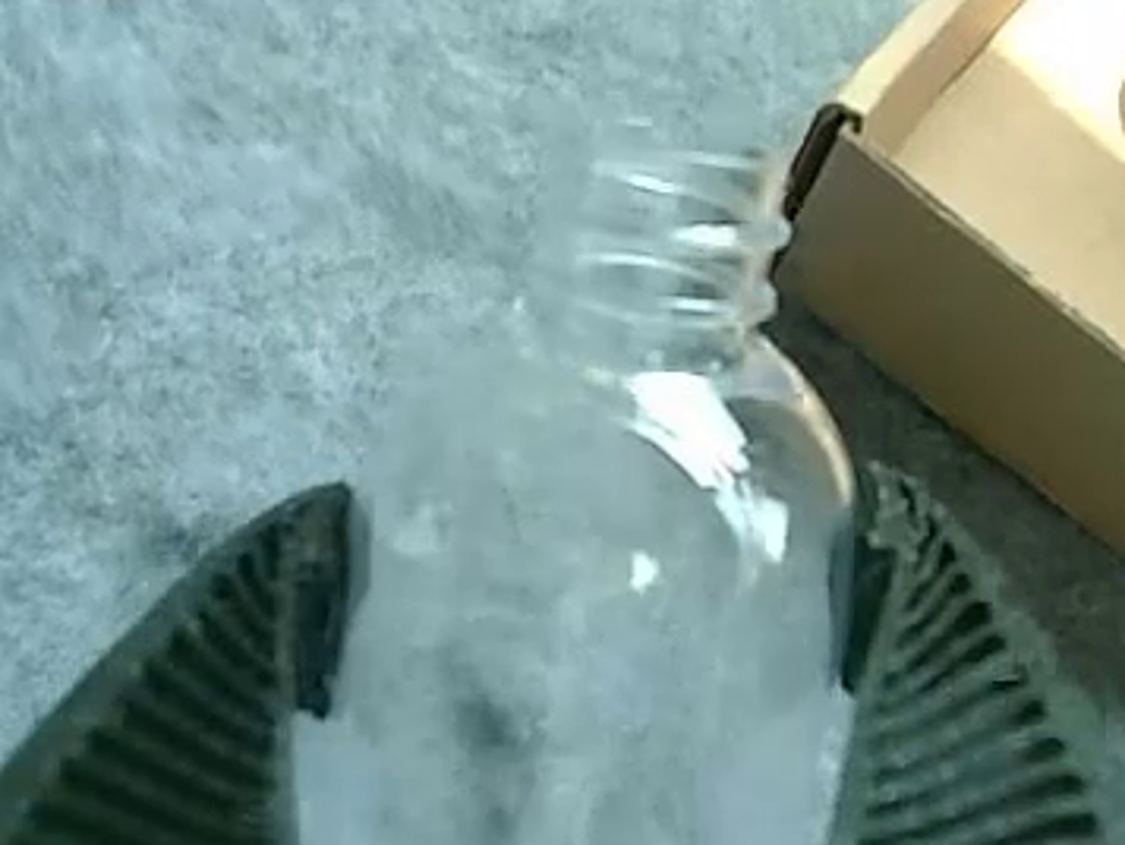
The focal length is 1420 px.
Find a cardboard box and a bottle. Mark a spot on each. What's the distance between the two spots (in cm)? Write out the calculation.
Cardboard box: at (984, 184), depth ≈ 25.4 cm
Bottle: at (597, 499), depth ≈ 11.6 cm
Gap across the image ≈ 7.3 cm
Depth gap = 25.4 - 11.6 = 13.8 cm
Straight-line distance = √(gap across the image² + depth gap²) = √(7.3² + 13.8²) = 15.6 cm
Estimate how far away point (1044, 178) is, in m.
0.258
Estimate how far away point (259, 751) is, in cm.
9.1
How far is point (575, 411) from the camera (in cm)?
11.7
